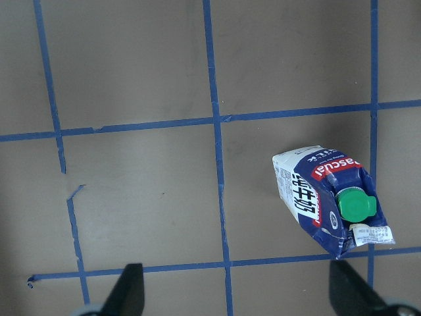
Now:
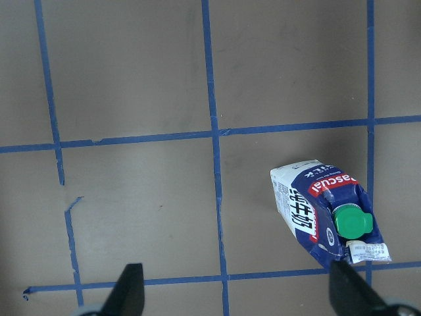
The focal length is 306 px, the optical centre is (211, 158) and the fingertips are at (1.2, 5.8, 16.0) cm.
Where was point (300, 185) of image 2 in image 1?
[303, 169]
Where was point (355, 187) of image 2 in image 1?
[359, 171]
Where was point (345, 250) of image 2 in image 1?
[348, 233]
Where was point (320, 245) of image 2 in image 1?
[323, 229]
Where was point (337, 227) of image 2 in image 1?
[340, 211]
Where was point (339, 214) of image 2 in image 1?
[342, 198]
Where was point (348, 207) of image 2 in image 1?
[351, 191]
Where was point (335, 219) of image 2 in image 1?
[339, 203]
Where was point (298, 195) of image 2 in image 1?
[301, 180]
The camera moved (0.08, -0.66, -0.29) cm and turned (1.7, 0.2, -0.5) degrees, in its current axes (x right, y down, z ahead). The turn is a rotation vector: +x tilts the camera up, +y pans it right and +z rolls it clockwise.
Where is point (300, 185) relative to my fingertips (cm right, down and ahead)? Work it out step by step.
Same point in image 1: (303, 169)
Lens distortion: small
With the camera's turn undone = (303, 169) rotated by (-1.7, -0.2, 0.5) degrees = (302, 179)
Disparity in y = 179 - 185 = -6 px, too small to triangulate
Estimated depth: about 34.7 cm
Right of the camera = (x - centre x) * depth / focal length = (300 - 211) * 34.7 / 306 = 10.1 cm
Down from the camera = (y - centre y) * depth / focal length = (185 - 158) * 34.7 / 306 = 3.1 cm
From the fingertips = (right, down, depth) - fingertips = (10.1, 3.1, 34.7) - (1.2, 5.8, 16.0) = (8.9, -2.7, 18.7) cm
Between the fingers? no
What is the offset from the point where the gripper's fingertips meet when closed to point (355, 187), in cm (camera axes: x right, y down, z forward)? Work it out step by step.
Same point in image 1: (359, 171)
Lens distortion: small
With the camera's turn undone = (359, 171) rotated by (-1.7, -0.2, 0.5) degrees = (358, 181)
Disparity in y = 181 - 187 = -6 px, too small to triangulate
Estimated depth: about 30.6 cm
Right of the camera = (x - centre x) * depth / focal length = (355 - 211) * 30.6 / 306 = 14.4 cm
Down from the camera = (y - centre y) * depth / focal length = (187 - 158) * 30.6 / 306 = 2.9 cm
From the fingertips = (right, down, depth) - fingertips = (14.4, 2.9, 30.6) - (1.2, 5.8, 16.0) = (13.2, -2.9, 14.6) cm
Between the fingers? no
